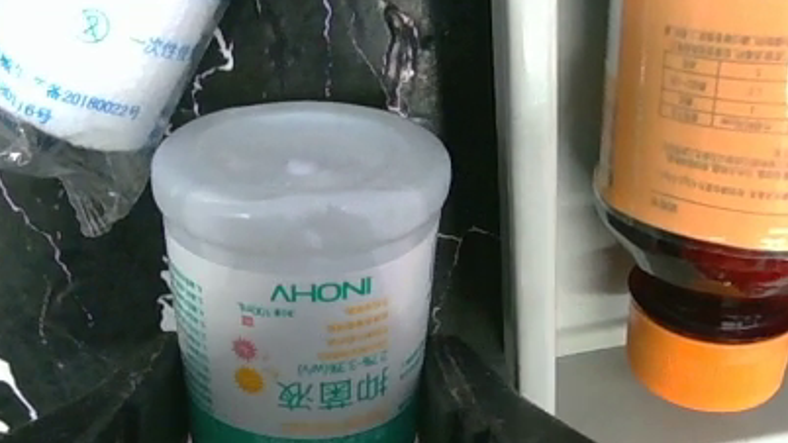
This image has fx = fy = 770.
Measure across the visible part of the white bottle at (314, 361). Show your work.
Real span ≈ 3.8 cm
Edge pixels: (185, 361), (420, 361)
Span in pixels = 420 - 185 = 235 px
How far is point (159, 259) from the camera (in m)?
0.15
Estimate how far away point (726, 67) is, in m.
0.10
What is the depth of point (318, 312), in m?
0.11
